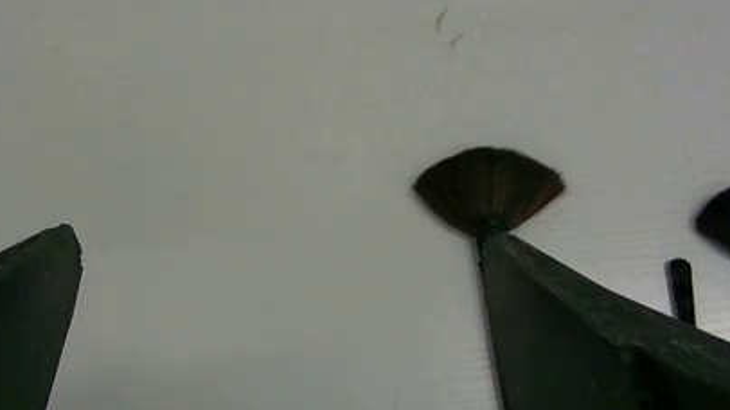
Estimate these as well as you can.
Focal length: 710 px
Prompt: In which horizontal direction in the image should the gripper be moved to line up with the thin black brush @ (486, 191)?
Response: right

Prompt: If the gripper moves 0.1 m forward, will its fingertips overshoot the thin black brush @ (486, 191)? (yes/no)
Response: no

